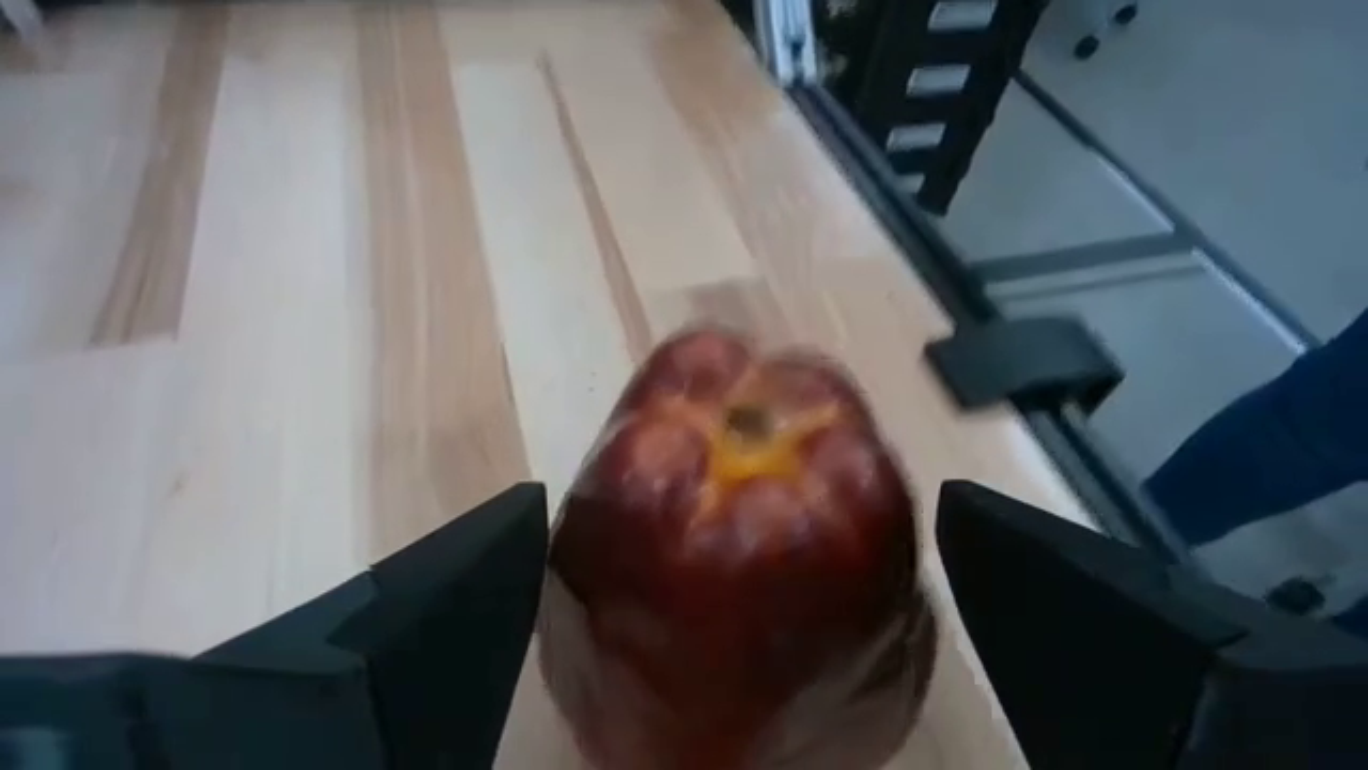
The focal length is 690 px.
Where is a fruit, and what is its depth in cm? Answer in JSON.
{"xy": [738, 535], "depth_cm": 8.7}
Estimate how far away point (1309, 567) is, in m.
1.04
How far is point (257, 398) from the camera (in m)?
0.19
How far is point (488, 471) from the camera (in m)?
0.18
